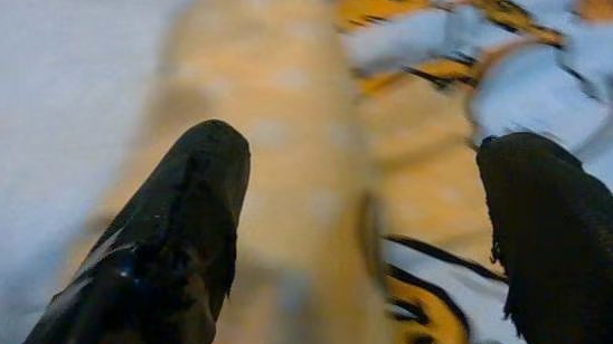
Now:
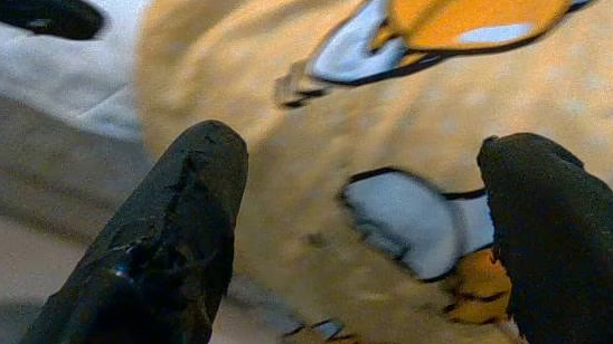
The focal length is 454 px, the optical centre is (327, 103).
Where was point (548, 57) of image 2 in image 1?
out of view
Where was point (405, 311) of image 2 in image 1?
out of view
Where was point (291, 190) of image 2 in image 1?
out of view
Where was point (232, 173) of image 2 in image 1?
on the gripper
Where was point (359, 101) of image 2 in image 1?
out of view
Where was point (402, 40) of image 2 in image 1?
out of view
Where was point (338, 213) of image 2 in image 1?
out of view
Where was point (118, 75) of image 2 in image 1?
out of view
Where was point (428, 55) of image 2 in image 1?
out of view
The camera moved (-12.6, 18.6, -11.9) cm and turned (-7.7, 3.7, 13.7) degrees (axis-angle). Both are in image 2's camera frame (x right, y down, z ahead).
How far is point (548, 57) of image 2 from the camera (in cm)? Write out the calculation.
Match in image 1: out of view, so can't triangulate
Depth ≈ 29.9 cm
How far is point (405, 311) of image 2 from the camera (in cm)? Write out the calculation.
Match in image 1: out of view, so can't triangulate
Depth ≈ 39.6 cm
